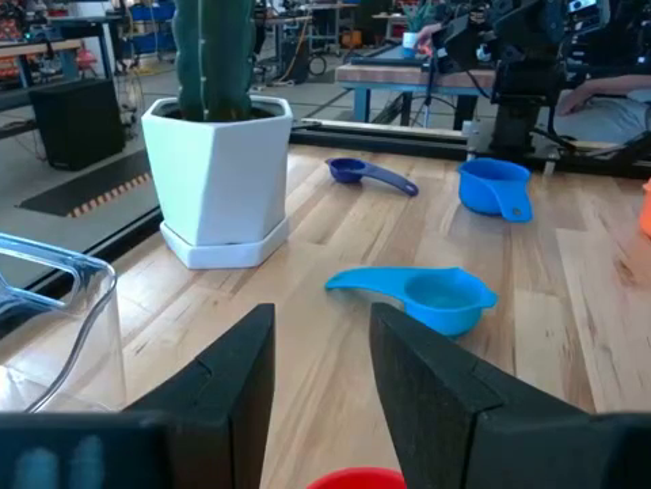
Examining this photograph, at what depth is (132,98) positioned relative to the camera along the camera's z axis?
399.0cm

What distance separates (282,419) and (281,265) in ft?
0.592

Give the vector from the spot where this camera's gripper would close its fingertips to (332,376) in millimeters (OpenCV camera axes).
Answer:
(4, 70, 189)

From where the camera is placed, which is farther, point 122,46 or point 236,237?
point 122,46

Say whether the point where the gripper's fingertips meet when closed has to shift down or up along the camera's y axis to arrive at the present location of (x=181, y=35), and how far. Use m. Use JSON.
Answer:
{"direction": "up", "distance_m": 0.188}

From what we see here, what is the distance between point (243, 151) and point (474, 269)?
0.239 metres

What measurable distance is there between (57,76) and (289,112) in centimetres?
396.1

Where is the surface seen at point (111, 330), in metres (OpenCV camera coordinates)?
(-0.106, 0.043, 0.208)

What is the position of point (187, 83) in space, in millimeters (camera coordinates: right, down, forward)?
(-117, -137, 365)

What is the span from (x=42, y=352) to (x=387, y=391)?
1.020 ft

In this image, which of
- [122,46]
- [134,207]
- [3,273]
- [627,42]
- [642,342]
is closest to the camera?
[3,273]

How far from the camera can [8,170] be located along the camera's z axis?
10.341 ft

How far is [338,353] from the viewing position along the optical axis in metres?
0.319

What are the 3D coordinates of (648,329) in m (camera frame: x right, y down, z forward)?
(0.247, 0.065, 0.355)

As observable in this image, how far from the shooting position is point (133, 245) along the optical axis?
0.446 meters

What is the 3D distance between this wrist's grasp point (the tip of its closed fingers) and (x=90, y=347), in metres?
0.134

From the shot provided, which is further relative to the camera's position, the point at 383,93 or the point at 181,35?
the point at 383,93

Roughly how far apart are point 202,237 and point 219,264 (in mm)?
31

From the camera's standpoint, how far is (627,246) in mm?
473

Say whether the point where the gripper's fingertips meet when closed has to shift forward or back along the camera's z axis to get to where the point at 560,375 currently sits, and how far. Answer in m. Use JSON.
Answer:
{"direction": "forward", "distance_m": 0.198}

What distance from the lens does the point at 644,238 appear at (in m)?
0.489

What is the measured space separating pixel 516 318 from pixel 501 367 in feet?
0.206

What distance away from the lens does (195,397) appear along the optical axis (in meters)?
0.060

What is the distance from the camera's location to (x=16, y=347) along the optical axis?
1.015ft

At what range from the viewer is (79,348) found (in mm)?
177

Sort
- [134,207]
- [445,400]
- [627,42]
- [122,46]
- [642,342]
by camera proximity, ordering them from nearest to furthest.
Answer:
[445,400], [642,342], [627,42], [134,207], [122,46]

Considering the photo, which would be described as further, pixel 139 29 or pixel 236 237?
pixel 139 29
